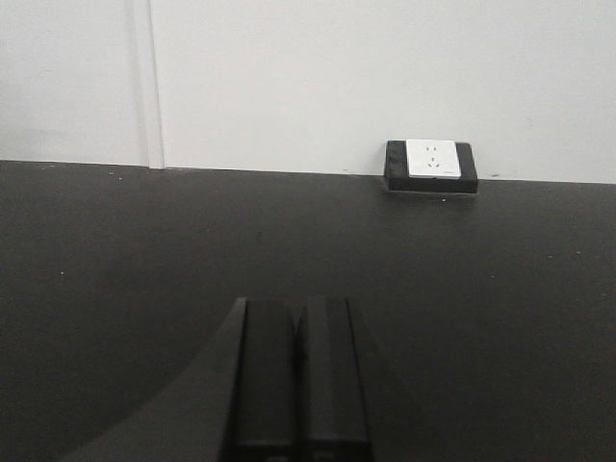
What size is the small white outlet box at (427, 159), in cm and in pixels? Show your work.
True size: about 8.6 cm
Opposite edges: (407, 159), (458, 159)
Size in the image = 458 - 407 = 51 px
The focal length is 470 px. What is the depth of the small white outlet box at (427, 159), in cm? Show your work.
Depth = focal length * true size / size in the image = 470 * 8.6 / 51 = 79.3 cm
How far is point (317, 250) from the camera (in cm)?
57.4
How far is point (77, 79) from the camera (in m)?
0.822
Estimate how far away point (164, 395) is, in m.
0.080
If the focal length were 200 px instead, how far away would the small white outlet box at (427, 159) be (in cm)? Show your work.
Depth = focal length * true size / size in the image = 200 * 8.6 / 51 = 33.7 cm
